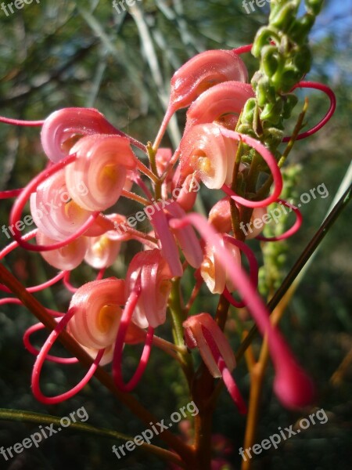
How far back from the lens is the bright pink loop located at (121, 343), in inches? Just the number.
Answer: 5.1
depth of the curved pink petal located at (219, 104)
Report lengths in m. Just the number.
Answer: 0.139
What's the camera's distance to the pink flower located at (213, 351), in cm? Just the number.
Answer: 14.0
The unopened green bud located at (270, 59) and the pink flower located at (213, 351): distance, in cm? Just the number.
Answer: 5.2
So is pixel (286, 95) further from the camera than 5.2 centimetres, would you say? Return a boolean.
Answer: True
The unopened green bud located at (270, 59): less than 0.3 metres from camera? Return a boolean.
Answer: True
